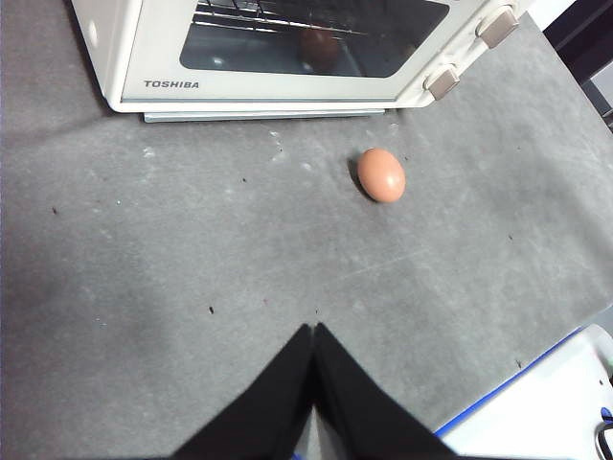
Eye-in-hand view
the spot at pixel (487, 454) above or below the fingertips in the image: below
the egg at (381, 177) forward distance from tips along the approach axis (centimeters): 32
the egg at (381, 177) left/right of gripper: right
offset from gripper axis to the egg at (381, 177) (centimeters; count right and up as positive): [7, -3]
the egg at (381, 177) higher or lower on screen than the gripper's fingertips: higher
